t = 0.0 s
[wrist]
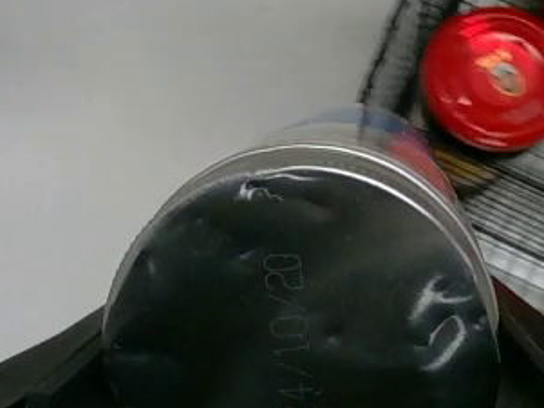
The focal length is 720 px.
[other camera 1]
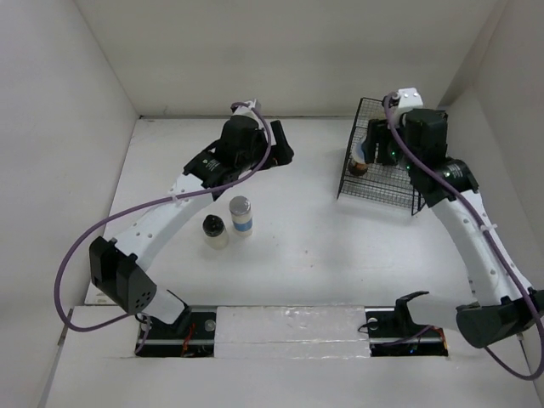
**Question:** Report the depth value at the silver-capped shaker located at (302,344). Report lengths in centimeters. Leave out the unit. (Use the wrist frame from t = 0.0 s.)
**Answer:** 10.2

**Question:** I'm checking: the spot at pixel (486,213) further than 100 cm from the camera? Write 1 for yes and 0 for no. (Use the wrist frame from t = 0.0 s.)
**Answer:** 0

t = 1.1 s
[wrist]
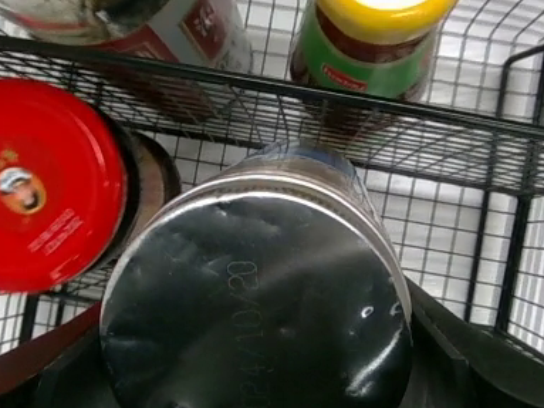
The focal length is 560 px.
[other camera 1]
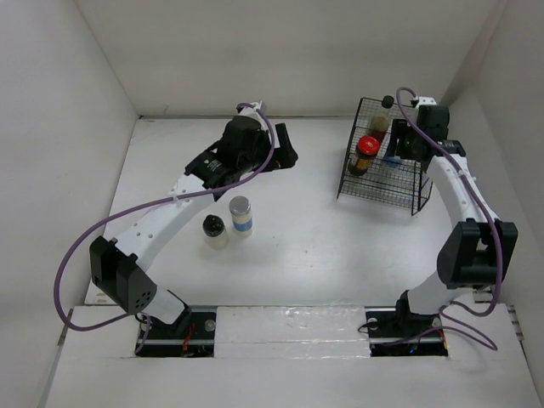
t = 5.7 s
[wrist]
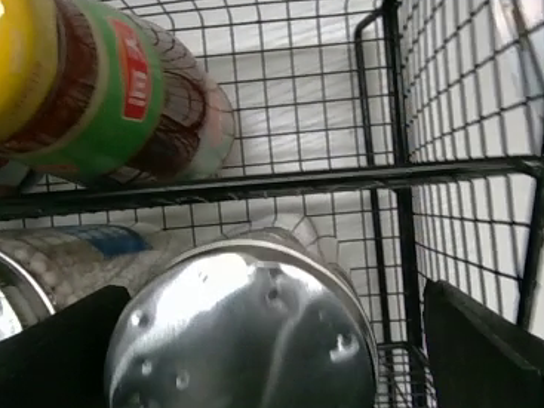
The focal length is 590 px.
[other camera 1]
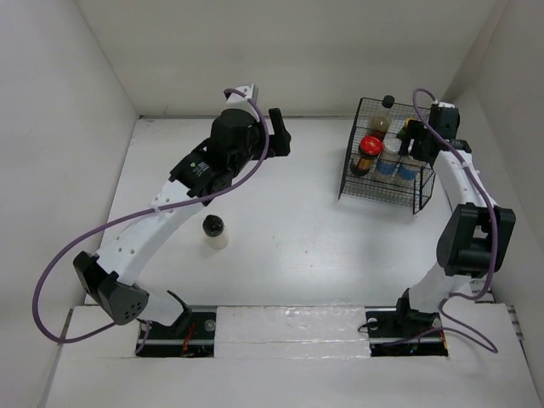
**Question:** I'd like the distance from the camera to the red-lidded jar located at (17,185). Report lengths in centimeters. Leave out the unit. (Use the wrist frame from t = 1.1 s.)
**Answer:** 16.9

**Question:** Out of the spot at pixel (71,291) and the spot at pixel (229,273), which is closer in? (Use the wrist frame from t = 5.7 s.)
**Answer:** spot at pixel (229,273)

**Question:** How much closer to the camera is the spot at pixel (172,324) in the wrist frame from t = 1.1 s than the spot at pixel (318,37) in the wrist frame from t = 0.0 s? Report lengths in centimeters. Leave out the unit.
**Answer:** 39.9

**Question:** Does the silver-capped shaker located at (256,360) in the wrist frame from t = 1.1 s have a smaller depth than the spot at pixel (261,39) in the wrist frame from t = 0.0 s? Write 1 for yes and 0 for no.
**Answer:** 1

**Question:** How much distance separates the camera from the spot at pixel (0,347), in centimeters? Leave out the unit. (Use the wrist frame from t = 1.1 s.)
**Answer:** 34.5

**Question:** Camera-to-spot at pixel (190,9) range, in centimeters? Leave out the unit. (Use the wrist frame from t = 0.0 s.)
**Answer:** 52.1

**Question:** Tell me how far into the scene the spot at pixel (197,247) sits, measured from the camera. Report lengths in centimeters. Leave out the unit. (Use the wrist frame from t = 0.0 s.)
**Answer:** 10.2

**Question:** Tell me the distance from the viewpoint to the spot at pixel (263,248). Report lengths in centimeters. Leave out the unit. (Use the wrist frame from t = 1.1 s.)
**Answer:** 10.1

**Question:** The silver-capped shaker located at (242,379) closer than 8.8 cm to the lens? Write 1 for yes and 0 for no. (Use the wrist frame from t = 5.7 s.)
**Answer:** 0

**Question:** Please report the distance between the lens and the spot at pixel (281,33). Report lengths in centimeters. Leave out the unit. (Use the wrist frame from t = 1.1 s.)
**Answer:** 33.2

